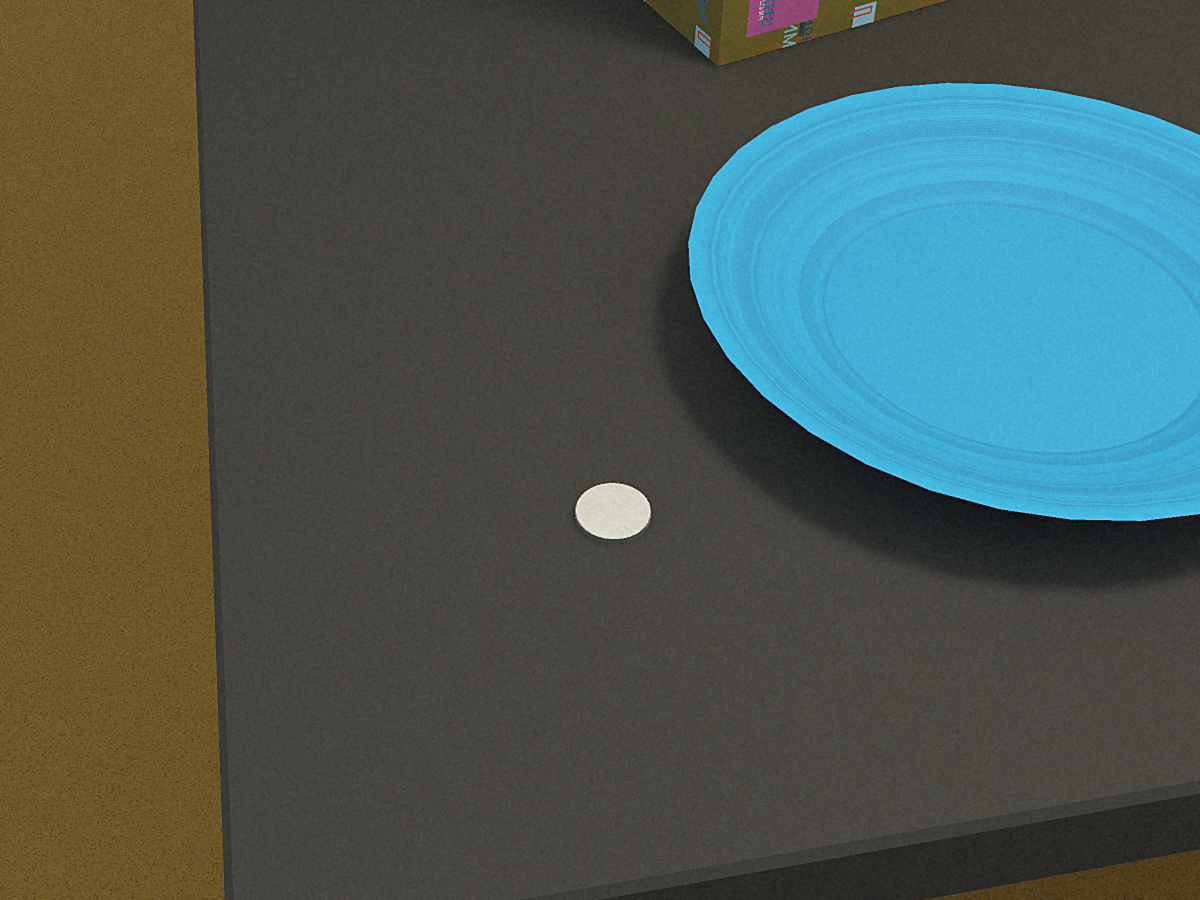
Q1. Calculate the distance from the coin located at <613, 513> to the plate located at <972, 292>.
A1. 135 millimeters

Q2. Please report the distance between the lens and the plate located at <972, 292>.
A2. 440 millimeters

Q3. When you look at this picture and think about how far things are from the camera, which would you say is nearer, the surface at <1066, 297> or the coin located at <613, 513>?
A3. The coin located at <613, 513>

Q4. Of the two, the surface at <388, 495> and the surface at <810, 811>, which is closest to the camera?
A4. The surface at <810, 811>

